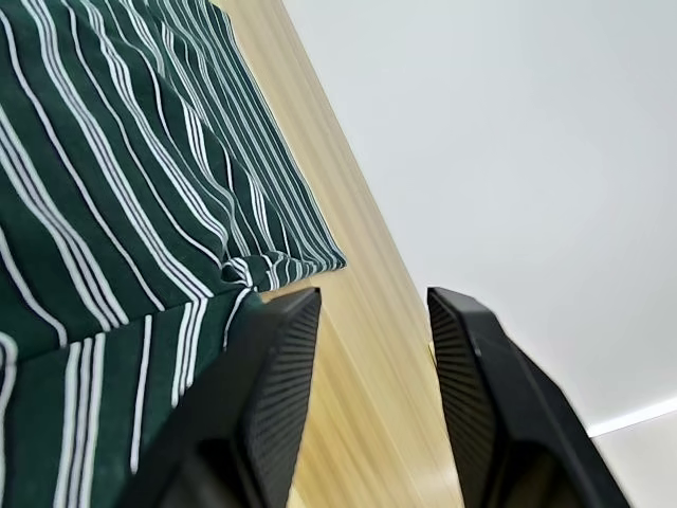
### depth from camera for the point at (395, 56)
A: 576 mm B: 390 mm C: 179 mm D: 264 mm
A

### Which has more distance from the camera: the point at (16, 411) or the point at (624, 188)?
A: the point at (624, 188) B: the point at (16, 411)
A

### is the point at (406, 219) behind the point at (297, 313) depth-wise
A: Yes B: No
A

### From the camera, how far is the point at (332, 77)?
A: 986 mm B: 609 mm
B

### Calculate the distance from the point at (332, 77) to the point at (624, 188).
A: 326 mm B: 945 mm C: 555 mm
C

